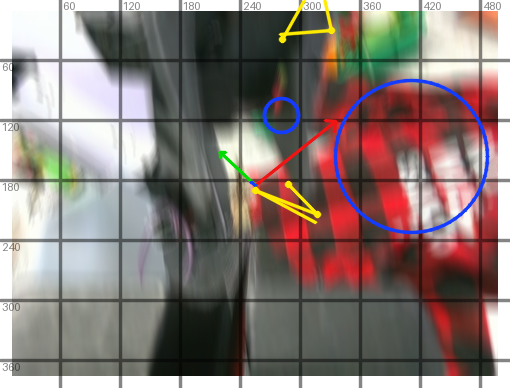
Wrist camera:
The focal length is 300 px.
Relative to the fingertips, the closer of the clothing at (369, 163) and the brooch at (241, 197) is the brooch.
